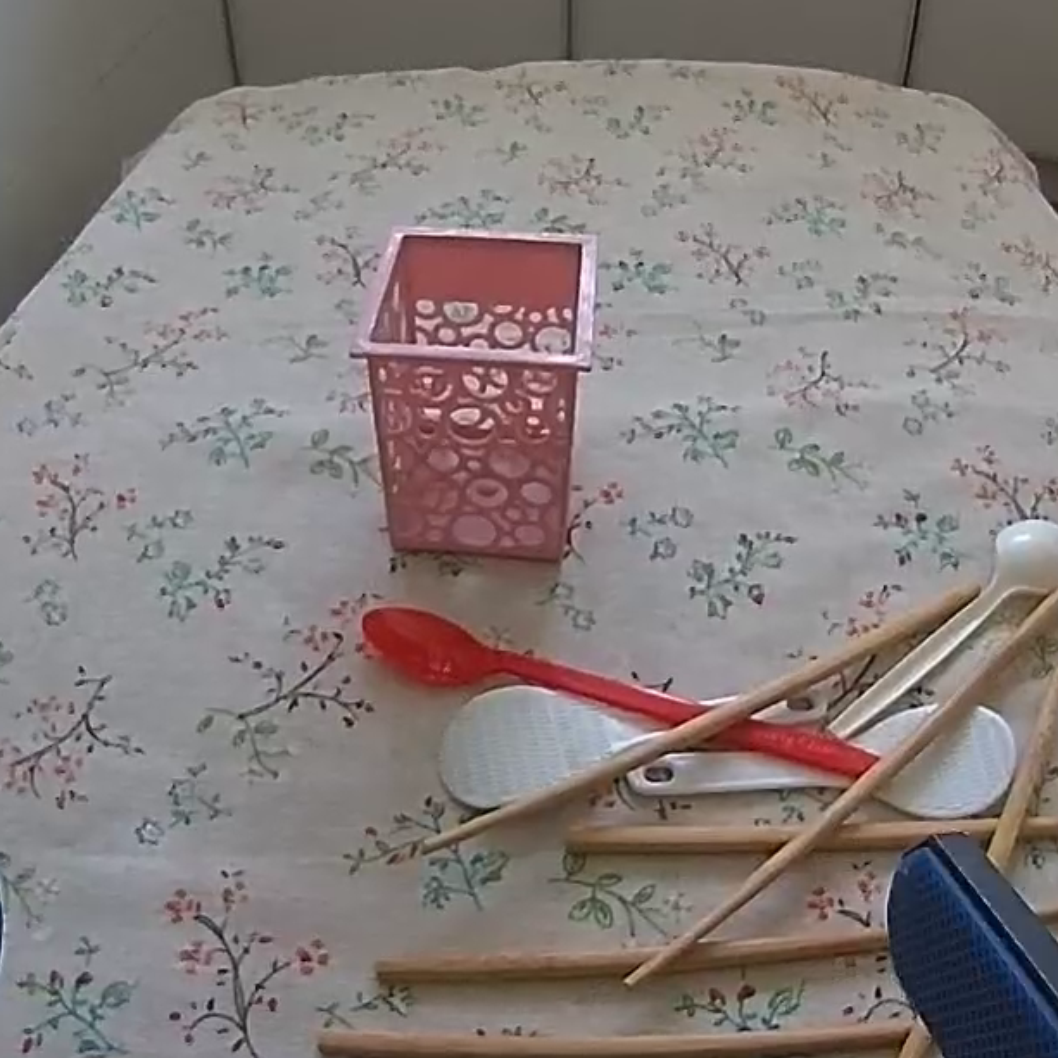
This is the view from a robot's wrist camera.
Operator: Along whichever side is longest, how long is the pink perforated utensil holder, in cm?
Robot: It's 12.2 centimetres long.
Operator: Tell me the width of the pink perforated utensil holder in the real world. Report lengths in cm.
Robot: Something like 6.9 centimetres.
Operator: What's the distance between the pink perforated utensil holder at (x=478, y=366) and the red spoon at (x=411, y=639), in cm?
Robot: Roughly 10.1 centimetres.
